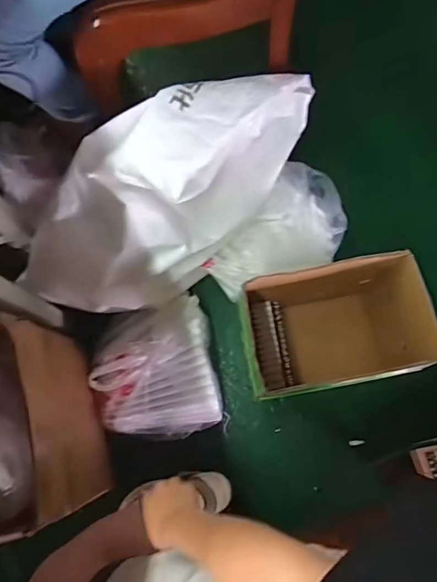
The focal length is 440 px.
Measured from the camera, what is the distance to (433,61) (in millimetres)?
932

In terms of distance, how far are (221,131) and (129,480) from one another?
792 mm

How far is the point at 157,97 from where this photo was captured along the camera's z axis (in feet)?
2.69

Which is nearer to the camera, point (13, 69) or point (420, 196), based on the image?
point (13, 69)

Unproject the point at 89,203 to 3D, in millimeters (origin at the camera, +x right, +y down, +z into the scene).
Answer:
(-253, -171, 855)

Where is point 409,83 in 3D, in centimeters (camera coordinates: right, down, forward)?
(43.6, -47.2, 99.2)

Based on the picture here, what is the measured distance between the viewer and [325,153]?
1222 mm

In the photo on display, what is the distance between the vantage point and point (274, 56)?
97.7cm

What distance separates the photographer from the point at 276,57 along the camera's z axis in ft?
3.21

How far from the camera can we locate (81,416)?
0.85 meters

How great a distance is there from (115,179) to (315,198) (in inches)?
18.80

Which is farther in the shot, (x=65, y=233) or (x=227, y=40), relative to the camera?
(x=227, y=40)

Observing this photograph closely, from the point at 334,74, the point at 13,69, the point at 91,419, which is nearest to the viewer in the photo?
the point at 13,69

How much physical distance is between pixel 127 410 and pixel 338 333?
0.52m

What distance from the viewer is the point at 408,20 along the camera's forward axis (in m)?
0.99

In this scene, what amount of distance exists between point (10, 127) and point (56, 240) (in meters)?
0.47

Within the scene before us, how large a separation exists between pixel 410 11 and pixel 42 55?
0.80 m

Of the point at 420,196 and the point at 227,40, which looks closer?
the point at 420,196

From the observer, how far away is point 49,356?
0.79 metres

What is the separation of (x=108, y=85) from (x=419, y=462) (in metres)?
1.02

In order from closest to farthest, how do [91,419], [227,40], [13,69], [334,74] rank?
[13,69] < [91,419] < [334,74] < [227,40]

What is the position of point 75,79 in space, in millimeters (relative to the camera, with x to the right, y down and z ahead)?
(-285, -422, 869)

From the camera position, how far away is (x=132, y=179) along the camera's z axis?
0.82 m
